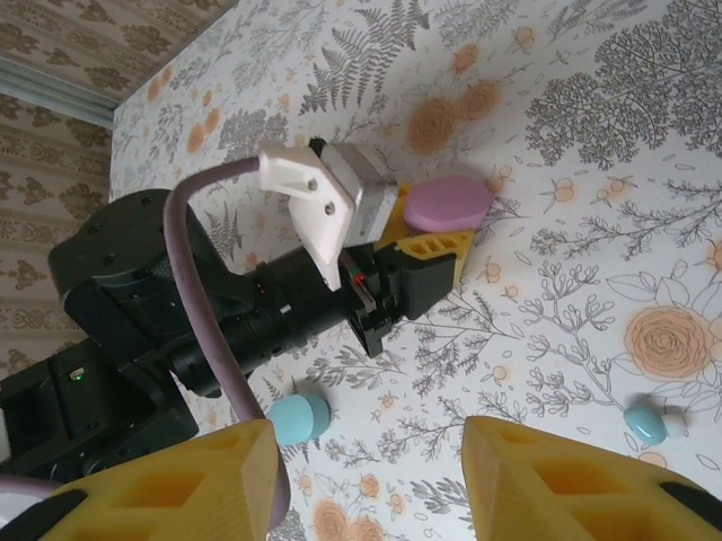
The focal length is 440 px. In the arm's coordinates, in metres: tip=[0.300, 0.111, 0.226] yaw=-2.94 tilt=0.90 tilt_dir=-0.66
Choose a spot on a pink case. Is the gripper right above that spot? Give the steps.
Pink case: at (448, 200)
Where the gripper would land: (600, 382)
Error right in the picture ≈ -0.071 m
Error up in the picture ≈ 0.120 m
Picture right, in the arm's axes = (cos(yaw), sin(yaw)) = (cos(-2.94), sin(-2.94)) = (-0.980, -0.200)
Picture up, in the arm's axes = (-sin(yaw), cos(yaw)) = (0.200, -0.980)
Move = error right × picture right + error up × picture up = -0.071 × (-0.980, -0.200) + 0.120 × (0.200, -0.980) = (0.094, -0.103) m
Goal = tip + move = (0.300, 0.111) + (0.094, -0.103) = (0.394, 0.008) m
Length of the move = √(0.094² + (-0.103)²) = 0.139 m
Lined up (within 0.02 m)? 0.139 ≥ 0.02, so no
